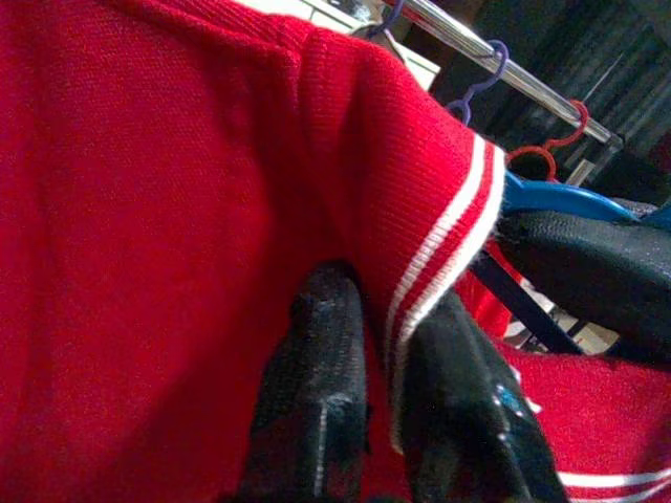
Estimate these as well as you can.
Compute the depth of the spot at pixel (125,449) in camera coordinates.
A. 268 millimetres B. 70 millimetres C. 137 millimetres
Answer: C
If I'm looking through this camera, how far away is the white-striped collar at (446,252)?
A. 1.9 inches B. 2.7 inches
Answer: B
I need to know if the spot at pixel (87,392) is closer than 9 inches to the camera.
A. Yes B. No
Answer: A
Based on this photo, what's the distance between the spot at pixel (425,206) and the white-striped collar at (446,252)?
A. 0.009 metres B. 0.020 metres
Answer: A
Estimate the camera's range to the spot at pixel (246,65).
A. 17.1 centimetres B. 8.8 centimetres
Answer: B
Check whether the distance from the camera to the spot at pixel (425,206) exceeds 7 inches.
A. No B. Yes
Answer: A
